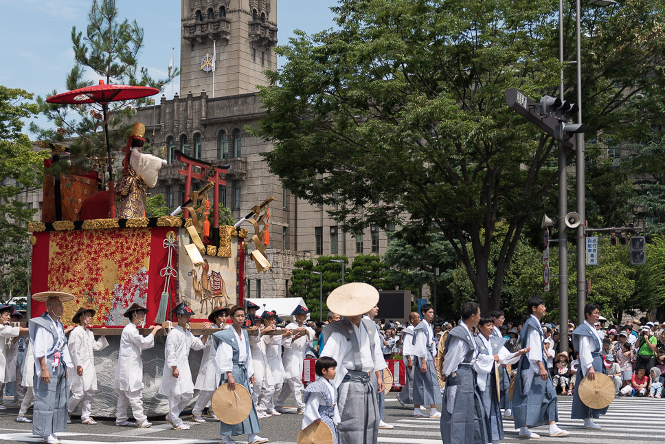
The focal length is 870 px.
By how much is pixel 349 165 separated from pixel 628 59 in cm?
769

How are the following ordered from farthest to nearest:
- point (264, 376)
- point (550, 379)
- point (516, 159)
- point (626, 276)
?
point (626, 276) → point (516, 159) → point (264, 376) → point (550, 379)

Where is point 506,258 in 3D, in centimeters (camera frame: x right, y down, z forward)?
(476, 99, 2400)

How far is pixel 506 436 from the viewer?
461 inches

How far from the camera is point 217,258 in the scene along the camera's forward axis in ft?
52.2

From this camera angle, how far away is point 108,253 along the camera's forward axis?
588 inches

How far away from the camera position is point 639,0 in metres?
21.9

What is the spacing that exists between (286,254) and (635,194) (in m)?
36.6

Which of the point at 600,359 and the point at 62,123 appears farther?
the point at 62,123

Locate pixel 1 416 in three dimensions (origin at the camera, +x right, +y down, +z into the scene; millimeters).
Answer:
(-5595, 3283, 14727)

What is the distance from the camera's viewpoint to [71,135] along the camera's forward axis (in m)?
18.0

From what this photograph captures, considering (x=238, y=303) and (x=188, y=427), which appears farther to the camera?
(x=238, y=303)

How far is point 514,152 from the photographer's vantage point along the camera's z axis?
844 inches

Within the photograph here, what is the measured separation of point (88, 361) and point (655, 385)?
40.4 ft

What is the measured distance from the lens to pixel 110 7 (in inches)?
704

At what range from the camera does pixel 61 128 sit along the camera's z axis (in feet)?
56.0

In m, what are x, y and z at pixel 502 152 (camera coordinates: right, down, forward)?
(4.19, -1.70, 21.55)

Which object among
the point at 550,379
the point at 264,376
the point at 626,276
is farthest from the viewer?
the point at 626,276

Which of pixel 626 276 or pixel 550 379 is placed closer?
pixel 550 379

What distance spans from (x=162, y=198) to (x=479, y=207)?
31.1 meters

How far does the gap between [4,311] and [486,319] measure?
343 inches

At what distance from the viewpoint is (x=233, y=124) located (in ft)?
208

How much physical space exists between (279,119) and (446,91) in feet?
15.1
